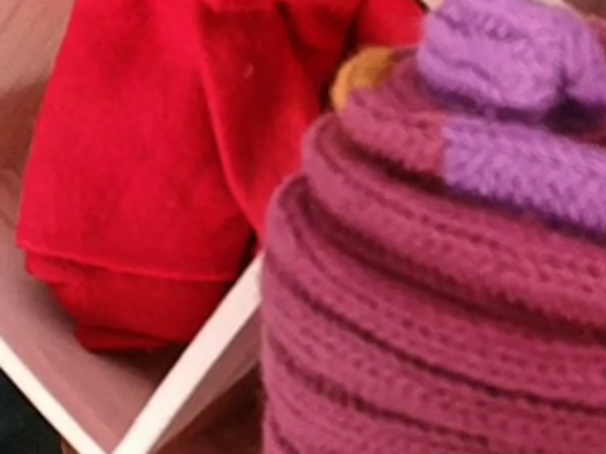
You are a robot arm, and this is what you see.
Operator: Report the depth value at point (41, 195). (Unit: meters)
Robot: 0.113 meters.
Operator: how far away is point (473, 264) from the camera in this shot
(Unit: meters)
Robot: 0.051 meters.
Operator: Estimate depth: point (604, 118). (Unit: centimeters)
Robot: 5.1 centimeters.
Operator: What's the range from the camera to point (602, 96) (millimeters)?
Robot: 51 millimeters.
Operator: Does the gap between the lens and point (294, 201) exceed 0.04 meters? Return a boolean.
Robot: True
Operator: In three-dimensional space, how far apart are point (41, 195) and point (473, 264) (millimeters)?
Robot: 86 millimeters.
